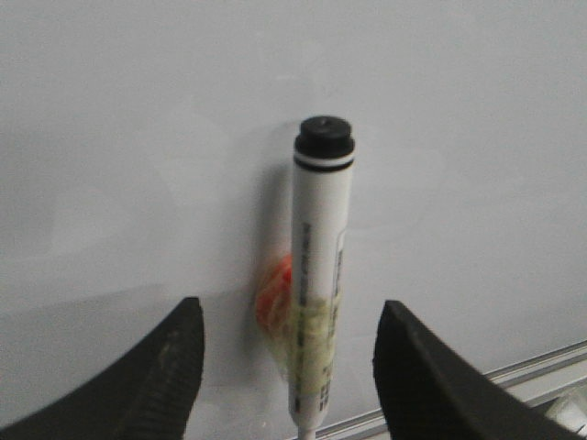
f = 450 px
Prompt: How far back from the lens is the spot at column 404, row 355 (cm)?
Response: The camera is 9 cm from the spot at column 404, row 355.

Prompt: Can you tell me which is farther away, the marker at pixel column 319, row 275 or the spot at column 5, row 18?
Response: The marker at pixel column 319, row 275.

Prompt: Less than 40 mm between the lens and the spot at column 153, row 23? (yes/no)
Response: no

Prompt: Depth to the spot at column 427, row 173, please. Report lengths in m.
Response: 0.15 m.

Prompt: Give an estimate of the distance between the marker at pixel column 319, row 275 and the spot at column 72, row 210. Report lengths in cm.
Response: My estimate is 7 cm.

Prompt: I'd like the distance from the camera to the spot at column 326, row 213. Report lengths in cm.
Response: Its depth is about 12 cm.

